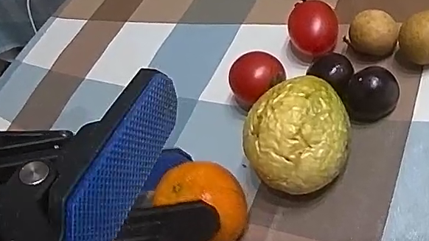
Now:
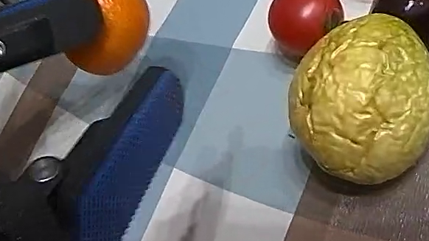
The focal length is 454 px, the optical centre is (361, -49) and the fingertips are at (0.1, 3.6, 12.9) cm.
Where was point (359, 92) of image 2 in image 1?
[291, 125]
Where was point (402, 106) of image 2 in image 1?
[320, 136]
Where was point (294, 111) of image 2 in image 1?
[247, 140]
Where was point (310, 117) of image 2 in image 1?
[258, 142]
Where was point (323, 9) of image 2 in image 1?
[271, 72]
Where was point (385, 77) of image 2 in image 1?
[308, 117]
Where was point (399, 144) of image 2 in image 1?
[318, 163]
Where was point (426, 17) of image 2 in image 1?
[344, 80]
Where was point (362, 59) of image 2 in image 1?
[293, 104]
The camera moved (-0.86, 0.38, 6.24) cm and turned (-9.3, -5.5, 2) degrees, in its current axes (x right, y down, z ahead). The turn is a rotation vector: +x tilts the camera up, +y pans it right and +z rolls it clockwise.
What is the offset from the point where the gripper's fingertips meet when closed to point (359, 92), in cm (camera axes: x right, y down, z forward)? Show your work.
In image 1: (291, 125)
Lens distortion: too large to triangulate
Estimated depth ≈ 11.7 cm
Right of the camera ≈ 0.0 cm
Down from the camera ≈ 3.8 cm
Offset = (right, down, depth) - fingertips = (0.0, 3.8, 11.7) - (0.1, 3.6, 12.9) = (-0.1, 0.2, -1.2) cm
Between the fingers? yes
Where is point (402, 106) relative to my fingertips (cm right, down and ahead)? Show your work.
In image 1: (320, 136)
Lens distortion: too large to triangulate
Estimated depth ≈ 11.8 cm
Right of the camera ≈ 1.1 cm
Down from the camera ≈ 4.2 cm
Offset = (right, down, depth) - fingertips = (1.1, 4.2, 11.8) - (0.1, 3.6, 12.9) = (1.0, 0.6, -1.1) cm
Between the fingers? yes
